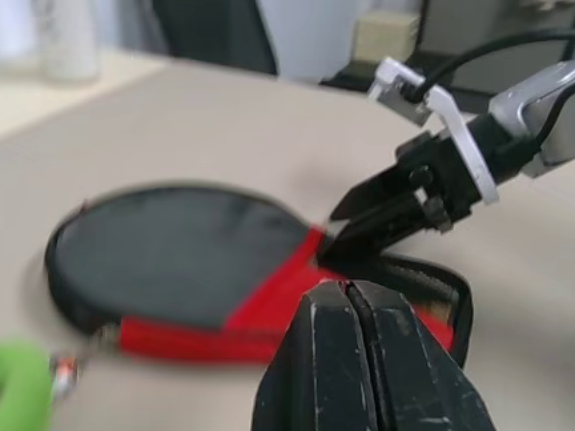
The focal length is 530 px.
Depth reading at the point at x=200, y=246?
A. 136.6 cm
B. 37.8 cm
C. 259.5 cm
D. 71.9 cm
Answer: B.
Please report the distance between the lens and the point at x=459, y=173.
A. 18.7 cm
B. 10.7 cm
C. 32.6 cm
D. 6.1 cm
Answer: C.
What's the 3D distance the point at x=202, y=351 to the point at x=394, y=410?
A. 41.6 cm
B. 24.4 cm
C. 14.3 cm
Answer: B.
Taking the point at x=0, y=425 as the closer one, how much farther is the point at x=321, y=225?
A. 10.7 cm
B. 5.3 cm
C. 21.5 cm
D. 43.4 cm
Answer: C.
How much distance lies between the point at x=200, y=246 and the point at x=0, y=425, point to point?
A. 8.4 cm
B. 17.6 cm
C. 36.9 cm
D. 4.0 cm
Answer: B.
